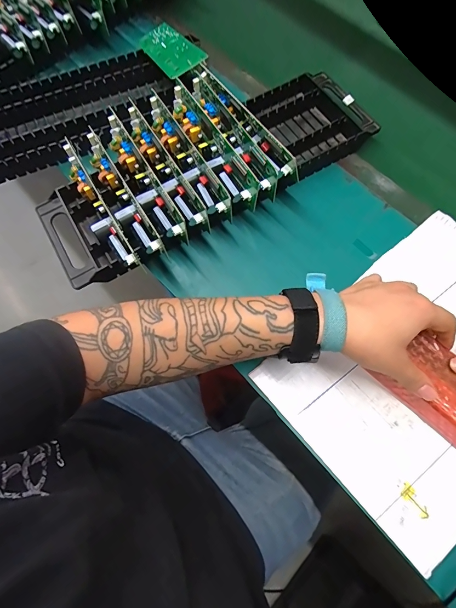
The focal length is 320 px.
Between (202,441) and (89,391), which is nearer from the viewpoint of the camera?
(89,391)

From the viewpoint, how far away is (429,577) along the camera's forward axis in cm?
29.7

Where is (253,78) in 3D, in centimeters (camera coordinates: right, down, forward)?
(4.2, -37.1, 53.2)

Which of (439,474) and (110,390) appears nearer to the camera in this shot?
(110,390)

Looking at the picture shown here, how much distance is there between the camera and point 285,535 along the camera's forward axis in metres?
0.45

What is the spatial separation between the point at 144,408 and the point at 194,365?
267 mm

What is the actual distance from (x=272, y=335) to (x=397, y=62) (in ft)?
1.92

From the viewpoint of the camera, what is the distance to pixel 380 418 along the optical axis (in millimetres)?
343

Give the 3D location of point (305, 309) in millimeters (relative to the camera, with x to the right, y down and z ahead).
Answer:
(65, 4, 271)

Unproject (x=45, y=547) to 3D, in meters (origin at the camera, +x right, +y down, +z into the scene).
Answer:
(-0.096, 0.129, 0.171)

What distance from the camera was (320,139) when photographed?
1.535 feet

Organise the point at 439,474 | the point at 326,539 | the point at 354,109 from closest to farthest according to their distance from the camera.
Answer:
1. the point at 439,474
2. the point at 354,109
3. the point at 326,539

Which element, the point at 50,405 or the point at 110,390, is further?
the point at 110,390

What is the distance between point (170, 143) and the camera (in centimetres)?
42.6

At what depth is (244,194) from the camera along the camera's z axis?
15.25 inches

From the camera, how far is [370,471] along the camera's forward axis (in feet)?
1.08

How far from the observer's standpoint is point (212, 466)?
46.3 centimetres

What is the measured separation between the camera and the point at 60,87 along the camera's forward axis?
49.9cm

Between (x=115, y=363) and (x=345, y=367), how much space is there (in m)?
0.24

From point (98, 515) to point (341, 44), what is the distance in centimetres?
73.6

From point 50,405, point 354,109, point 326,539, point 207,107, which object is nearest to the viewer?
point 50,405

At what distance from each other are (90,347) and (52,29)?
0.56m

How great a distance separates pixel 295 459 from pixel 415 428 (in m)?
0.23
